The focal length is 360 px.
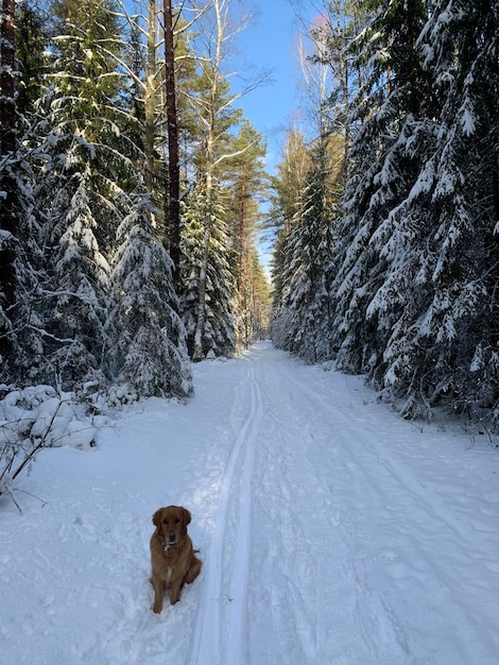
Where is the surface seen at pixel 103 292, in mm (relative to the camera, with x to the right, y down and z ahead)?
(-4229, -1153, 10320)

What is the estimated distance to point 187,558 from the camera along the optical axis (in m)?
2.97

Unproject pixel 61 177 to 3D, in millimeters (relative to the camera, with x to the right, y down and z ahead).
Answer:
(-5307, -4350, 10031)

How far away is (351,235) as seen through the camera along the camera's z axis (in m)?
12.8

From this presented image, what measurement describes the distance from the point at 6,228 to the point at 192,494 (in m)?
6.13

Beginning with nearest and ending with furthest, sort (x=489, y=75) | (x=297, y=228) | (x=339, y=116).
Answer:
(x=489, y=75), (x=339, y=116), (x=297, y=228)

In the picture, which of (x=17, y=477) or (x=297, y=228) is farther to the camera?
(x=297, y=228)

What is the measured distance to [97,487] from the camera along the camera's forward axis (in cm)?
443

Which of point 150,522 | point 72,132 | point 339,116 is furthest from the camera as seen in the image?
point 339,116

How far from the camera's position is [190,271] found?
19938 millimetres

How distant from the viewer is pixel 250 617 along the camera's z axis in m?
2.76

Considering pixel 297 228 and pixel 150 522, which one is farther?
pixel 297 228

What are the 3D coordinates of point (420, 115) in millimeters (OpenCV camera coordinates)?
(4121, -5219, 8562)

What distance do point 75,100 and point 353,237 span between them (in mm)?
9560

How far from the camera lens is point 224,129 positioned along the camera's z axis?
62.1ft

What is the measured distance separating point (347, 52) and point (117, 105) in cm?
812

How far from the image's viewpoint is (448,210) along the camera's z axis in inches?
254

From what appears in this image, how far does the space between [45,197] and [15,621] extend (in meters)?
10.7

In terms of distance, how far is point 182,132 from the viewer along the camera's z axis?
708 inches

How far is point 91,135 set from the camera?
10297 mm

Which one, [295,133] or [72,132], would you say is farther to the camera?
[295,133]

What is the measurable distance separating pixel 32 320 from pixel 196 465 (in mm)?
4987

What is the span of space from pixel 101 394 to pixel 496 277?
27.7 ft
